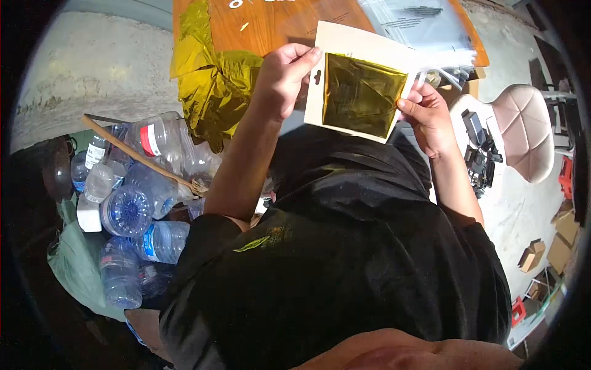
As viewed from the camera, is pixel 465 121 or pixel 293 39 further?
pixel 465 121

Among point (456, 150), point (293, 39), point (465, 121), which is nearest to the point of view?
point (456, 150)

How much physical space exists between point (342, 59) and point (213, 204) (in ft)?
1.12

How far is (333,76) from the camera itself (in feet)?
0.86

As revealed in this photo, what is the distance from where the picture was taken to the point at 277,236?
0.739 ft

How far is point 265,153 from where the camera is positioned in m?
0.32

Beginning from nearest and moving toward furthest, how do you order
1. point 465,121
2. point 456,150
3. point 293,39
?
1. point 456,150
2. point 293,39
3. point 465,121

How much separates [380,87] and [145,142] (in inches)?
41.61

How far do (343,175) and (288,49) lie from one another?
0.22 m

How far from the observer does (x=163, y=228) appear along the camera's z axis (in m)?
0.77

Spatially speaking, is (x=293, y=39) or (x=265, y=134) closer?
(x=265, y=134)

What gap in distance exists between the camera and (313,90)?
0.30 m

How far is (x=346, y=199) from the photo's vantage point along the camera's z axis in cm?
27.5

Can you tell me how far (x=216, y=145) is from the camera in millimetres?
439

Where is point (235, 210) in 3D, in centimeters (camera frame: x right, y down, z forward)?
(-12.3, 6.2, 35.4)

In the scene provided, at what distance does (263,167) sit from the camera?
1.112 feet

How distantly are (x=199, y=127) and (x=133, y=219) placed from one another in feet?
1.88

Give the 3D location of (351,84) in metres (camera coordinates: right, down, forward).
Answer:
(0.083, -0.147, 0.263)

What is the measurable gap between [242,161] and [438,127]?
32.6 centimetres

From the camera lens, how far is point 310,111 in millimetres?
329

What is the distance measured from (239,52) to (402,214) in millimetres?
474

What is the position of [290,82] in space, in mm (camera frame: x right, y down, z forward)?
(-12, -135, 243)
